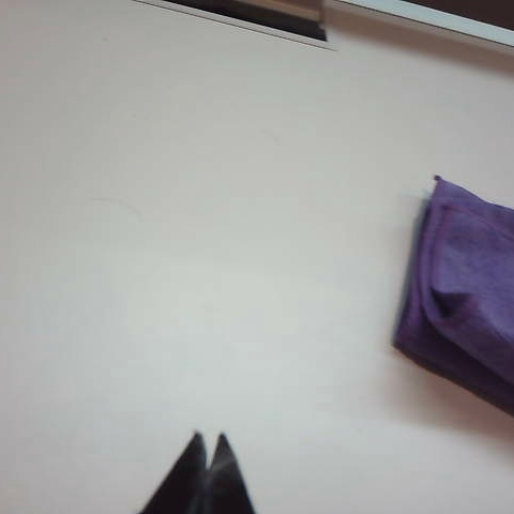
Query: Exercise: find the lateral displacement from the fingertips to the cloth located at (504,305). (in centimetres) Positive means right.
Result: 14.5
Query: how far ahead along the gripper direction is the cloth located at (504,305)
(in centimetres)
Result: 16.0
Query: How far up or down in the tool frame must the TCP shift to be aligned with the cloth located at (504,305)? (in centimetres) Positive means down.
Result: 7.5
